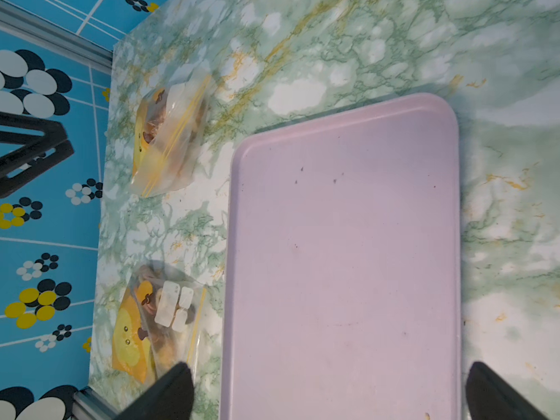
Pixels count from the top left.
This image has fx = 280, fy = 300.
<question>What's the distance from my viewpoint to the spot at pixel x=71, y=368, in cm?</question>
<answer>Approximately 70.5 centimeters.</answer>
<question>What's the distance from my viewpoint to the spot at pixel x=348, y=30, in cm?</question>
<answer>Approximately 28.8 centimeters.</answer>
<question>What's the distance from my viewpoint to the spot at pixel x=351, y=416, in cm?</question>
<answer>Approximately 24.3 centimeters.</answer>
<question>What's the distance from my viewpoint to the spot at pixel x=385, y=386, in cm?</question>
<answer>Approximately 22.5 centimeters.</answer>
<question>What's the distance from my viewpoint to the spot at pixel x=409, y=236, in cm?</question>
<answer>Approximately 22.4 centimeters.</answer>
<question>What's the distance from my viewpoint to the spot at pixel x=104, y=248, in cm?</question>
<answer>Approximately 64.2 centimeters.</answer>
